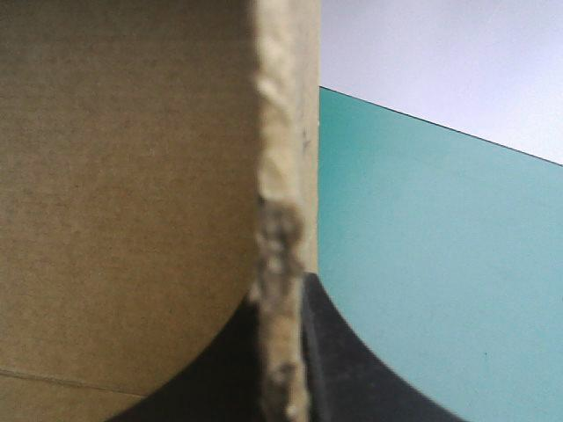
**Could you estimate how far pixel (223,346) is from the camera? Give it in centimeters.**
~8.1 cm

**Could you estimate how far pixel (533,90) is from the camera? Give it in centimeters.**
~50.1 cm

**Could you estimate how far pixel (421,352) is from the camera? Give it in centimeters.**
~37.3 cm

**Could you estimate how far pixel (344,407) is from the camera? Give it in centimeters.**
~6.2 cm

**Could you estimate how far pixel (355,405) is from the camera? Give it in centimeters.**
~6.3 cm

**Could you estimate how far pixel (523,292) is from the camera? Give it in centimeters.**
~38.9 cm

